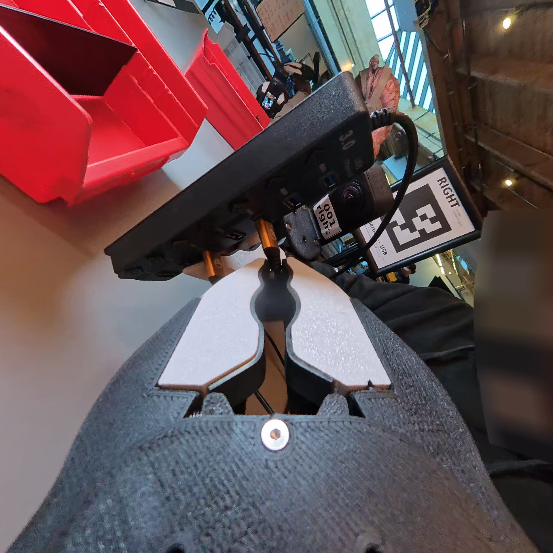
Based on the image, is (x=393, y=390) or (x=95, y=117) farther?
(x=95, y=117)

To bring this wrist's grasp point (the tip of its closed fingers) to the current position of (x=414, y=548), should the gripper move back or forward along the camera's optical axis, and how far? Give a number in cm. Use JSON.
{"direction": "back", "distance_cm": 10.8}

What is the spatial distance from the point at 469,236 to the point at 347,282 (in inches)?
17.04

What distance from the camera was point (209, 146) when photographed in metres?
0.511

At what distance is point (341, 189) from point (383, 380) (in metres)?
0.181

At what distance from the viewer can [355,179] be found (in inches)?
7.58

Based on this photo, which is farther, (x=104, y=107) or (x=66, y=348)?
(x=104, y=107)

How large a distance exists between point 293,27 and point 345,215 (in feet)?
17.924

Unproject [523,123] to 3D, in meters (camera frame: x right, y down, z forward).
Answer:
(3.609, -2.228, 3.390)

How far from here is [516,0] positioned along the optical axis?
9.000ft

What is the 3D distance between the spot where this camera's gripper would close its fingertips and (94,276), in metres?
0.167

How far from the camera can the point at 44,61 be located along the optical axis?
20.1 cm

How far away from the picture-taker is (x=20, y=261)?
0.542ft

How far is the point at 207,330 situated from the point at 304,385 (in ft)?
0.121

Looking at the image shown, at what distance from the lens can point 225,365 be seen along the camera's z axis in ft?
0.225

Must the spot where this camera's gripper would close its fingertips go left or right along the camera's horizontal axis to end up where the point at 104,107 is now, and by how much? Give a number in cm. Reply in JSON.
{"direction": "left", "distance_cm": 21.7}

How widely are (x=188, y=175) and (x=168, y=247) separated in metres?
0.308

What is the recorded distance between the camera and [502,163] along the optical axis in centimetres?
405.6

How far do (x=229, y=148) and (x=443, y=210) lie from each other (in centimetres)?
62.2

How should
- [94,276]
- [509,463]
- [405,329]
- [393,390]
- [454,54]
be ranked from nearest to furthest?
[393,390] → [94,276] → [509,463] → [405,329] → [454,54]

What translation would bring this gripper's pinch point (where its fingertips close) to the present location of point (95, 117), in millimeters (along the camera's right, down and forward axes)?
(-213, -179, 130)

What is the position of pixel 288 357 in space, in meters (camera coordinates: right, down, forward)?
(0.004, 0.025, 0.072)

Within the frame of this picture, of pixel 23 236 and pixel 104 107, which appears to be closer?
pixel 23 236

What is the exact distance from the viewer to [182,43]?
2.357ft

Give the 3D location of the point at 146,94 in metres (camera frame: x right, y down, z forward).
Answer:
(-0.163, -0.229, 0.291)

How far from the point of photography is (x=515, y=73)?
9.845 ft

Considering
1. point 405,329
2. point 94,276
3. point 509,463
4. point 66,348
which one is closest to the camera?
point 66,348
